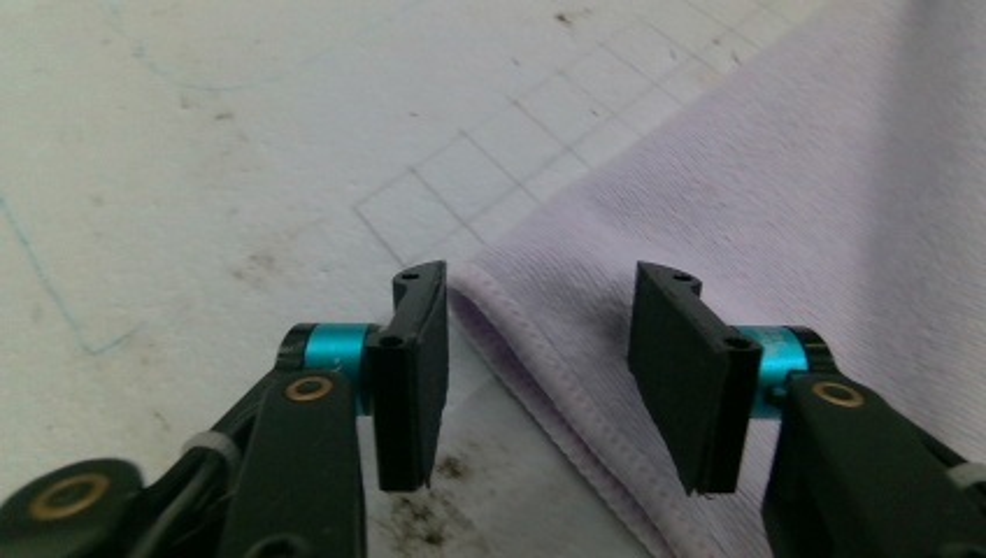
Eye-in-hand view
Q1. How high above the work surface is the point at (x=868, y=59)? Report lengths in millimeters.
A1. 0 millimeters

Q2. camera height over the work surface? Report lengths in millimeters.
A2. 115 millimeters

